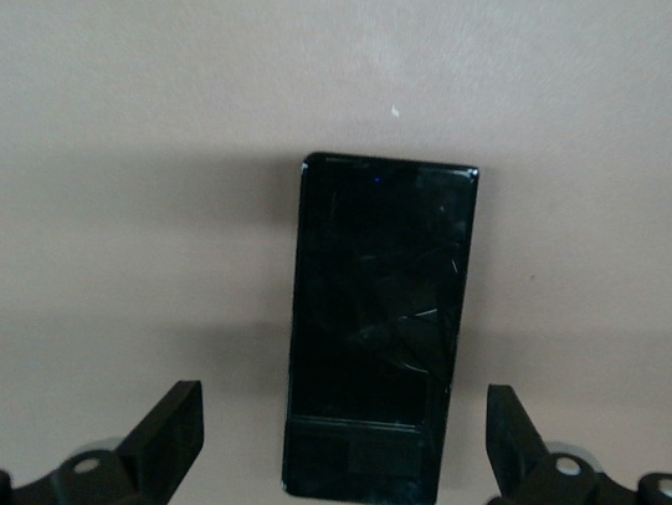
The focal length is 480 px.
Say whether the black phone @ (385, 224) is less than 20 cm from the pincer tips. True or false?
true
